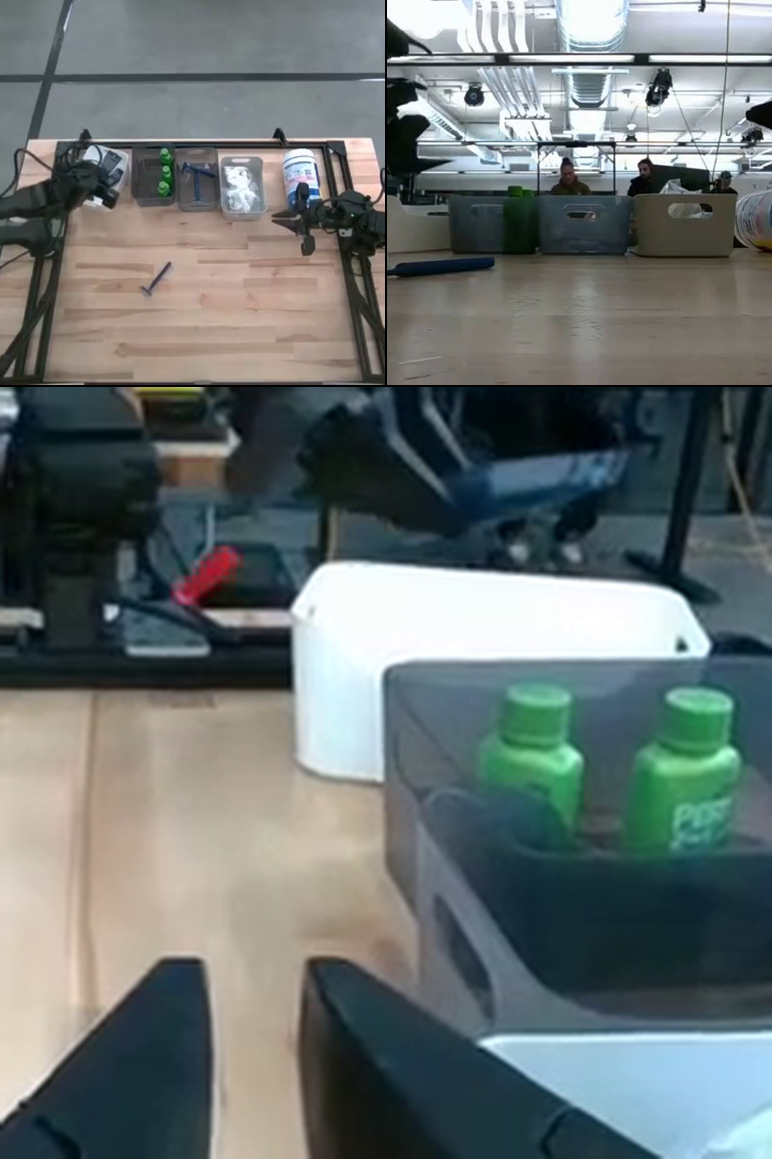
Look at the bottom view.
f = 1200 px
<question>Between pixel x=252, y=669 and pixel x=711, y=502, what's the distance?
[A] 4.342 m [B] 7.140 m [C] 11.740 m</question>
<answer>[A]</answer>
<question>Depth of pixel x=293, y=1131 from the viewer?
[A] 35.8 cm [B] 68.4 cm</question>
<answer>[A]</answer>
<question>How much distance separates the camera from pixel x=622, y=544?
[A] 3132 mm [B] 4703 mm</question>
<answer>[B]</answer>
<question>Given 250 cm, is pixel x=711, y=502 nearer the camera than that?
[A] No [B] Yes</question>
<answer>[A]</answer>
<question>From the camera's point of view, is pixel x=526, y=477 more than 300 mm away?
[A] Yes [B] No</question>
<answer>[A]</answer>
